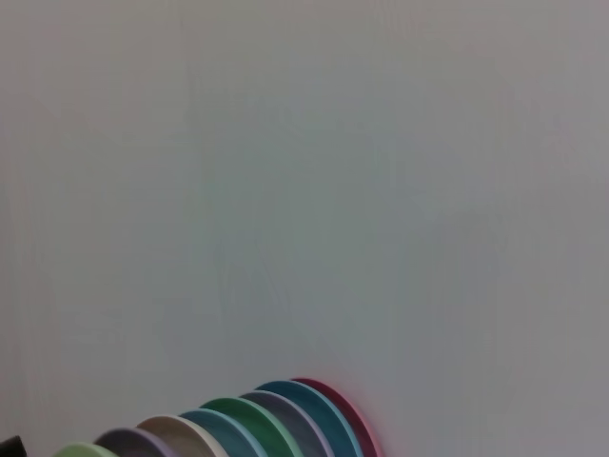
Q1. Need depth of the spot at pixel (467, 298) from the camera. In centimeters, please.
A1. 52.6 centimetres

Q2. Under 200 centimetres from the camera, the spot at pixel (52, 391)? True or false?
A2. True

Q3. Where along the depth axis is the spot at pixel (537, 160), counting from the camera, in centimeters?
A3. 48.3 centimetres

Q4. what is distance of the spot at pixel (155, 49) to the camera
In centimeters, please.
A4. 74.3 centimetres

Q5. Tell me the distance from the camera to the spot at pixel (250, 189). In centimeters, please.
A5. 67.7 centimetres

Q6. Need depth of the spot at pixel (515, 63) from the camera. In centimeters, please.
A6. 48.9 centimetres

